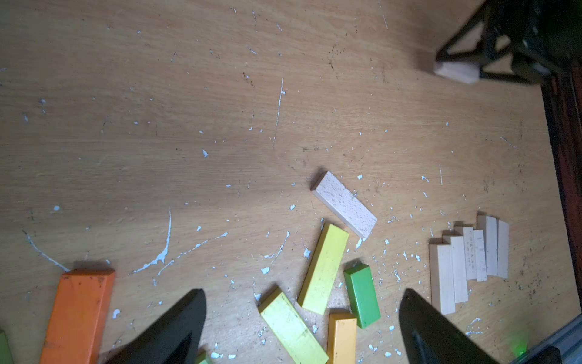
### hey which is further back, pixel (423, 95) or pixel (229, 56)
pixel (423, 95)

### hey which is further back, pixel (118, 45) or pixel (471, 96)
pixel (471, 96)

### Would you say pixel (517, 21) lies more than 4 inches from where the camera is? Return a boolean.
true

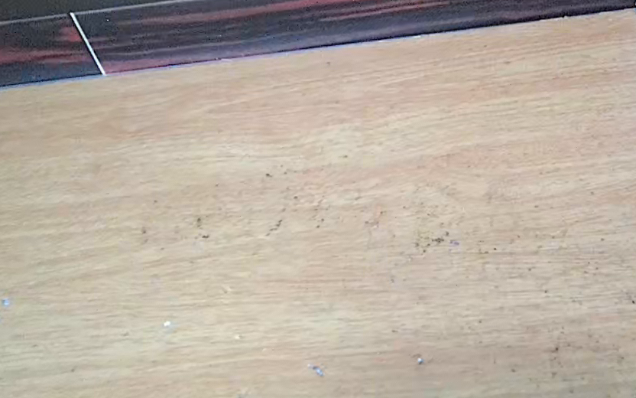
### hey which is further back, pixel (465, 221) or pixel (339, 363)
pixel (465, 221)

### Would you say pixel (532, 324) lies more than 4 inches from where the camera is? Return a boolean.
true

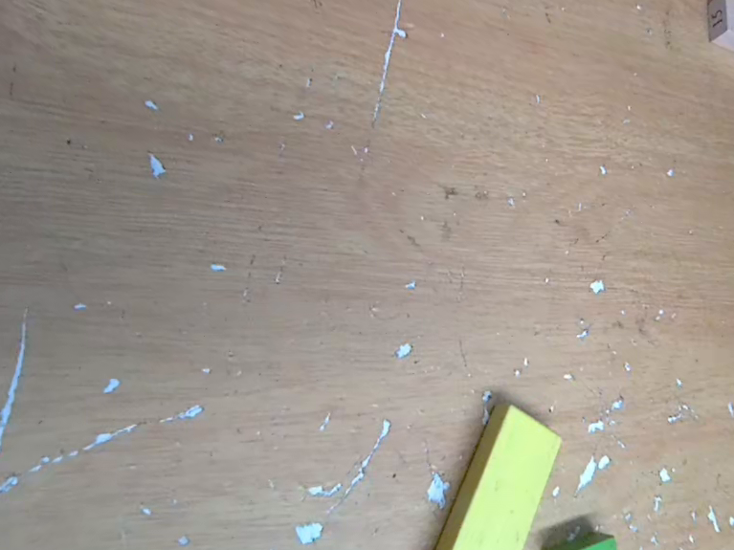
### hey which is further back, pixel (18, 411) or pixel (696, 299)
pixel (696, 299)

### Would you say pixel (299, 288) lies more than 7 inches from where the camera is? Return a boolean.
true

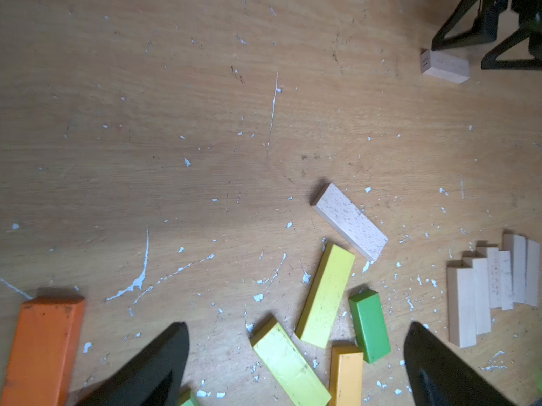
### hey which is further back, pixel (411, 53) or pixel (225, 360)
pixel (411, 53)

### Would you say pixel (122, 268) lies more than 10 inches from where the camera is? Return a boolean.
false

